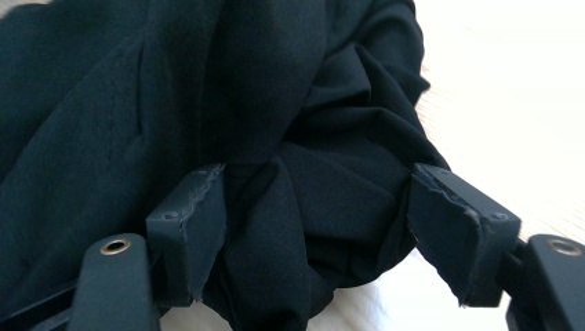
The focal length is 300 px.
The surface at (x=428, y=68) lies at a distance from the surface at (x=170, y=35) of about 18.2 centimetres.
The surface at (x=570, y=225) and the surface at (x=18, y=119) are 26.0 centimetres apart.
The distance of the surface at (x=398, y=39) from the surface at (x=537, y=231) is about 12.1 centimetres.
Given the surface at (x=18, y=119) and the surface at (x=35, y=181), the farther one from the lens is the surface at (x=18, y=119).
Between the surface at (x=570, y=225) and the surface at (x=428, y=68), the more distant from the lens is the surface at (x=428, y=68).
The distance from the camera to the surface at (x=170, y=35) is 7.7 centimetres.
From where the picture was taken, the surface at (x=398, y=39) is about 15.7 centimetres away.
The camera depth at the surface at (x=537, y=231) is 15.0 centimetres.
